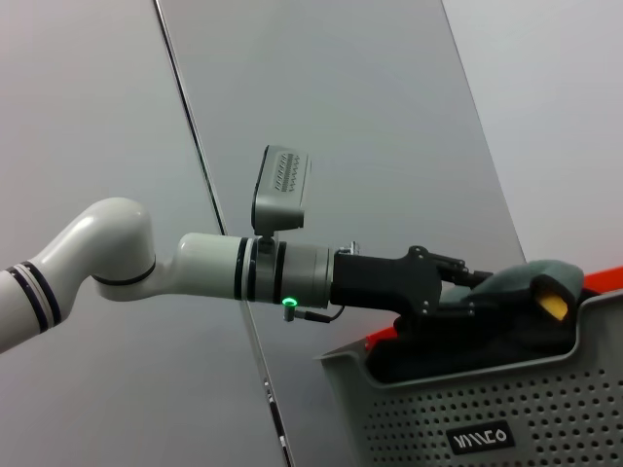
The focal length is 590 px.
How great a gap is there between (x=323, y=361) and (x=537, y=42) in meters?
0.472

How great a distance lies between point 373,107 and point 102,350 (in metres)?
0.471

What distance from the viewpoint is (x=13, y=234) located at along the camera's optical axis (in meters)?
0.720

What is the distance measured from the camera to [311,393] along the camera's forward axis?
2.484 feet

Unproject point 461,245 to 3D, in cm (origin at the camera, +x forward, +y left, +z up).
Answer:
(83.7, -20.4, -1.5)

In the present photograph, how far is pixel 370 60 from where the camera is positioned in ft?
2.701

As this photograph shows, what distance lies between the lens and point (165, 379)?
0.718m

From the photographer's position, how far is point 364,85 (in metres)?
0.817

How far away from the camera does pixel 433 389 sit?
0.508m

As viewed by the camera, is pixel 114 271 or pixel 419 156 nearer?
pixel 114 271

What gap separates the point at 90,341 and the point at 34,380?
0.235 ft

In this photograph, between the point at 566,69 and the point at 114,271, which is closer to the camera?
the point at 114,271

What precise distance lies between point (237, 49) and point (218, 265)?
37.4cm

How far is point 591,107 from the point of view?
71.1cm

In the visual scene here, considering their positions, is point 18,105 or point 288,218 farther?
point 18,105

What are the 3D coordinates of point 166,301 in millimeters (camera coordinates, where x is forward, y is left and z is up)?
(735, 188, -82)

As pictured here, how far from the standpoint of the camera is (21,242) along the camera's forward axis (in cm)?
72.1
